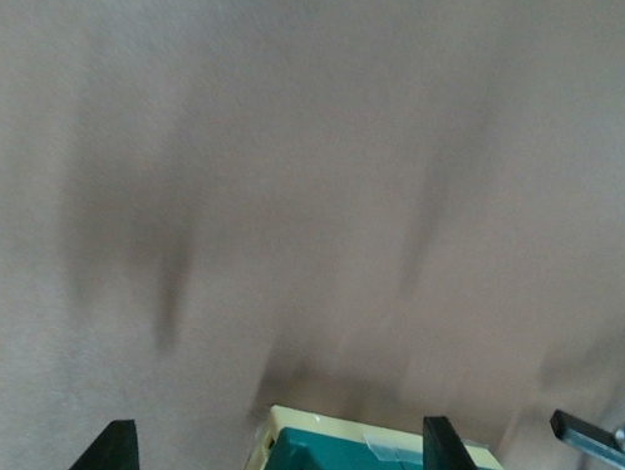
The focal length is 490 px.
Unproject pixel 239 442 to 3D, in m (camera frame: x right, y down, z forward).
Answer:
(-0.031, 0.088, 0.202)

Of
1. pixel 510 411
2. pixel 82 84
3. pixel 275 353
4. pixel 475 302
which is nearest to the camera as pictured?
pixel 82 84

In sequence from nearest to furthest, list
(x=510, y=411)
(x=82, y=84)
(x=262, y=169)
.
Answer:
(x=82, y=84) → (x=262, y=169) → (x=510, y=411)

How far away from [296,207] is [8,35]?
0.344 feet

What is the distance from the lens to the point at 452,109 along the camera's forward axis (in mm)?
190

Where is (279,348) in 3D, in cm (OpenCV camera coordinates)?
(-1.3, 4.6, 19.6)

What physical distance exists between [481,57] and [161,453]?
0.201 metres

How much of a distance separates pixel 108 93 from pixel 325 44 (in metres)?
0.074

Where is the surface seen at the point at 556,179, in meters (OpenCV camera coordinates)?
(0.107, -0.024, 0.212)

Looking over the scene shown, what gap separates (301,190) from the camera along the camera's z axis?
0.182 metres

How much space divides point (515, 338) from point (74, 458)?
0.646ft

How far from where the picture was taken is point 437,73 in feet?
0.606

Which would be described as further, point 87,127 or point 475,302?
point 475,302

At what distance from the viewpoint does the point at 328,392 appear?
208 millimetres

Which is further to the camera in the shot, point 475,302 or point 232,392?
point 475,302

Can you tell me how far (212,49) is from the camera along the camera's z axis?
16.1cm

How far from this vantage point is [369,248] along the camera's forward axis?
195 mm

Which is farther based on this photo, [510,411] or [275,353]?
[510,411]

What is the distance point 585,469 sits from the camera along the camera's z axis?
10.52 inches

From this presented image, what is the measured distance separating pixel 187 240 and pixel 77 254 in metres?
0.037

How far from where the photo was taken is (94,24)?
0.150 metres

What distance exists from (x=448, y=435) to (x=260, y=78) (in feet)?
0.418

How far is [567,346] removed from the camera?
0.239 meters
